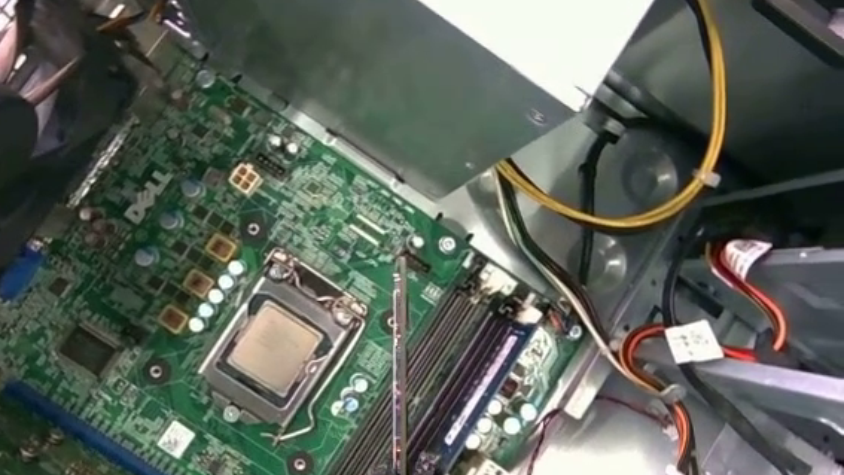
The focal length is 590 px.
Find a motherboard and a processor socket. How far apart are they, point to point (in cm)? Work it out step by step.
Motherboard: pixel (167, 387), depth: about 25.6 cm
Processor socket: pixel (296, 326), depth: about 25.7 cm
Offset in the image plane: about 6.3 cm
Depth offset = 25.7 - 25.6 = 0.1 cm
Straight-line distance = sqrt(offset in the image plane^2 + depth offset^2) = sqrt(6.3^2 + 0.1^2) = 6.3 cm
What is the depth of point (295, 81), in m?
0.238
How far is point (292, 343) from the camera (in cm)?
25.6
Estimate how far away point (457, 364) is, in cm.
26.3
